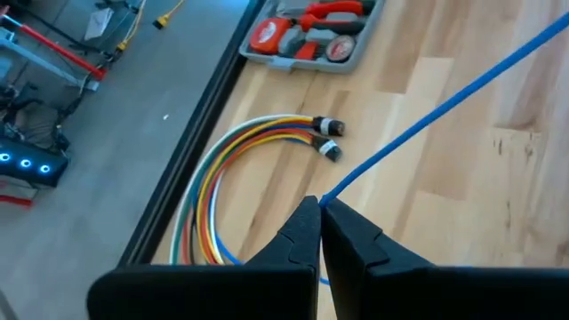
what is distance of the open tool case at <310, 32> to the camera ~0.42 metres
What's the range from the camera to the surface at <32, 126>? ~2.75 metres
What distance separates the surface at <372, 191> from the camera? ~0.32 metres
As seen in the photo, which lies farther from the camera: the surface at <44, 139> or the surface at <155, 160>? the surface at <44, 139>
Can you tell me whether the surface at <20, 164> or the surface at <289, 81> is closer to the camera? the surface at <289, 81>
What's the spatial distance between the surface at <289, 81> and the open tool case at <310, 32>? ~0.08 metres
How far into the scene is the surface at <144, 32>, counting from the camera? ~2.51 metres
